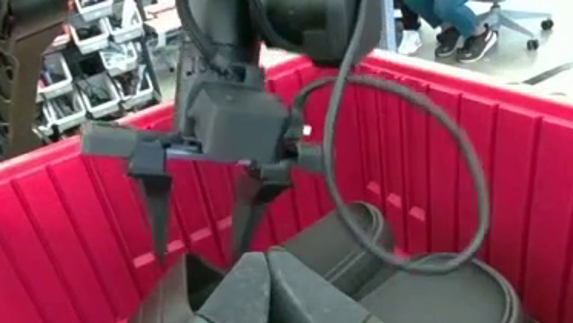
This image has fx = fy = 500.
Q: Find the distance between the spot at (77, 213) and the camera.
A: 45 centimeters
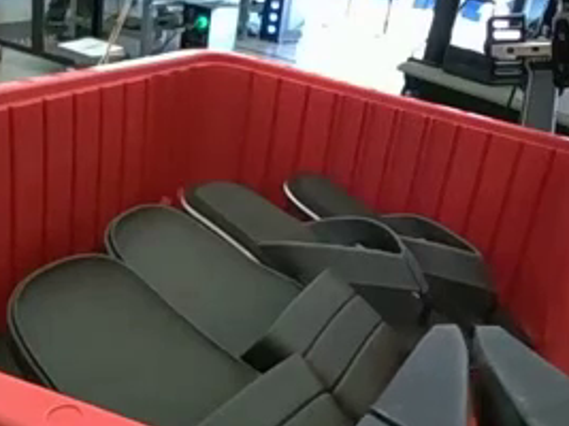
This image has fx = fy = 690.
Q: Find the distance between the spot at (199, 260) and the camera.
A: 49 centimeters
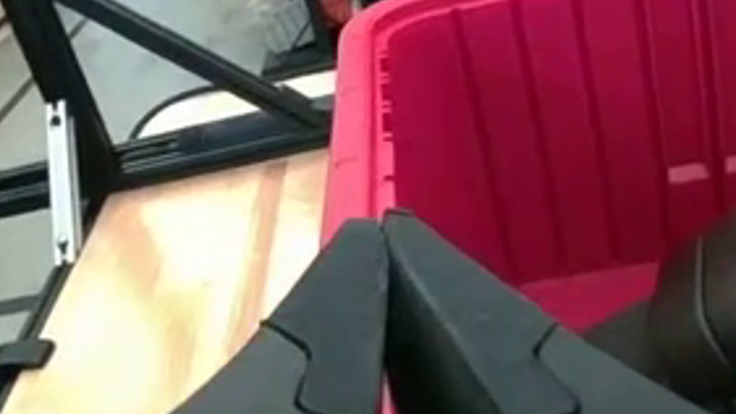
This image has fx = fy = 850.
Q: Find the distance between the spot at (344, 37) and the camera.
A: 44 centimeters
